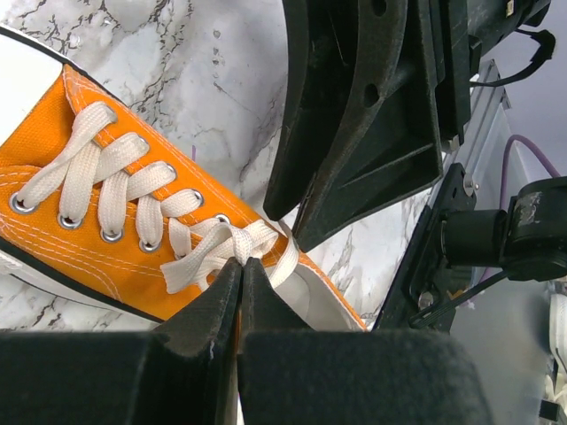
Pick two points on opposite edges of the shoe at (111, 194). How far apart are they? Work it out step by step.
True span ≈ 8.5 cm
Endpoints: (39, 288), (158, 134)
Apparent span = √((158 - 39)² + (288 - 134)²) = 195 px
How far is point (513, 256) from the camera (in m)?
0.358
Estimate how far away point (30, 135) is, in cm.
14.0
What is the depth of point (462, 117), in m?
0.178
